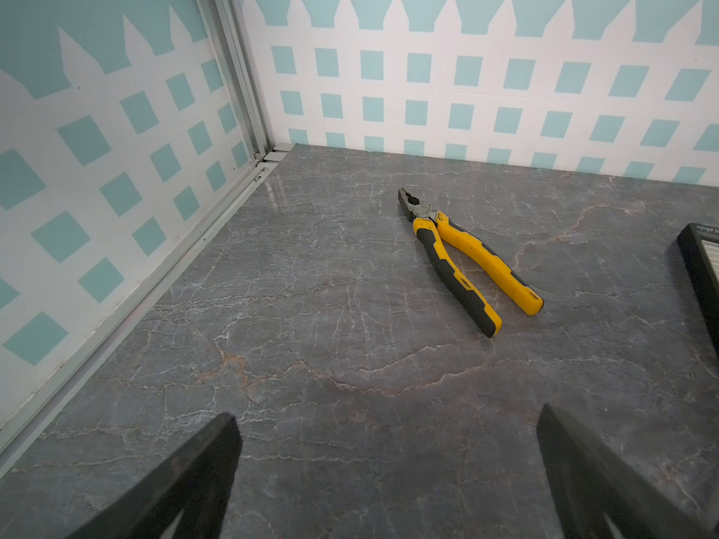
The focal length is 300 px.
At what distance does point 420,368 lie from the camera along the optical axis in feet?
0.671

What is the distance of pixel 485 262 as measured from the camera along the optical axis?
248 mm

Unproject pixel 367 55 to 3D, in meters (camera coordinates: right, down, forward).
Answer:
(0.012, -0.251, 0.372)

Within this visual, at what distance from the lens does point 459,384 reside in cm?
19.5

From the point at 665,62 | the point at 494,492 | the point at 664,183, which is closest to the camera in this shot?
the point at 494,492

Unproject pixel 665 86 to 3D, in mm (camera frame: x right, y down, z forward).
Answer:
(347, -194, 303)

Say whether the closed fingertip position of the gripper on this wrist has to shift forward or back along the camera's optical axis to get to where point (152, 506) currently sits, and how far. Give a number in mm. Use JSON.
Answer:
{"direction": "back", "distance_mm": 27}

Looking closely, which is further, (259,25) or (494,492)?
(259,25)

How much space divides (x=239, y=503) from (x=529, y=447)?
0.531 feet

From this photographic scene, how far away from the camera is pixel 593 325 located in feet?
0.702

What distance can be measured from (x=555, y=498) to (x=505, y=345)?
0.470 ft

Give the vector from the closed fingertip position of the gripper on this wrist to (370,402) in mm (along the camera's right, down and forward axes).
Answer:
(-1, 31, 98)

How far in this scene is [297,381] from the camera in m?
0.207

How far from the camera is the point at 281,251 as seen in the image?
0.291 m

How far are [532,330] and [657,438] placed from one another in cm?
8.6

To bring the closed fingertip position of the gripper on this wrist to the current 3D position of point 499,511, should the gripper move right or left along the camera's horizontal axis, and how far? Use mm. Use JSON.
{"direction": "right", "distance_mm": 63}

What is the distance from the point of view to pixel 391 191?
34.6 centimetres

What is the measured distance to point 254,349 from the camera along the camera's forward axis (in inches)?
8.89

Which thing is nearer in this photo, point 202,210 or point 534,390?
point 534,390

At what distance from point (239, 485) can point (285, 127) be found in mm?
433

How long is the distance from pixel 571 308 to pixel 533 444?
11.0cm

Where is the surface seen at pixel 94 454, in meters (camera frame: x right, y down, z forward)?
(-0.150, 0.099, 0.189)

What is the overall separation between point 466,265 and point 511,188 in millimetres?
140

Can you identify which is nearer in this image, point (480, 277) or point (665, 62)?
point (480, 277)

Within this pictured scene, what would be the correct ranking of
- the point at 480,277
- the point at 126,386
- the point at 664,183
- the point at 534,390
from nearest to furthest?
the point at 534,390, the point at 126,386, the point at 480,277, the point at 664,183

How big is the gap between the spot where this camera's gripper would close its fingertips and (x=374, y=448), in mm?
94

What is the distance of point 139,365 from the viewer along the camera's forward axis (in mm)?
224
